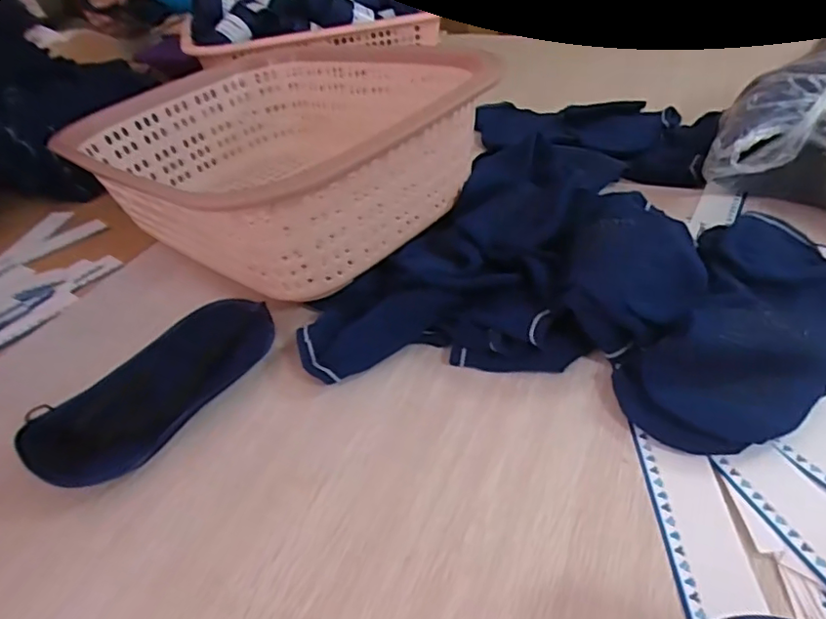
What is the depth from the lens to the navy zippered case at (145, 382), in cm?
40.8
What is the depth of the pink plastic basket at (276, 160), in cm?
56.1
